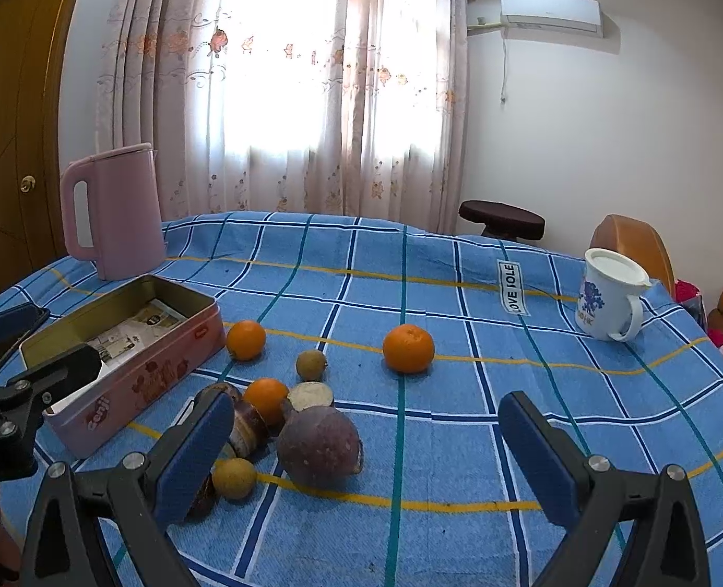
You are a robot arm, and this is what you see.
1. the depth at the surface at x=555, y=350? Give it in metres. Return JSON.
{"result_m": 0.311}
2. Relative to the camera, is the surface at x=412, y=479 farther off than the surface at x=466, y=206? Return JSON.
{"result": false}
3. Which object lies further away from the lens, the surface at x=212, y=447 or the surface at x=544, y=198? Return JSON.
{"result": "surface at x=544, y=198"}
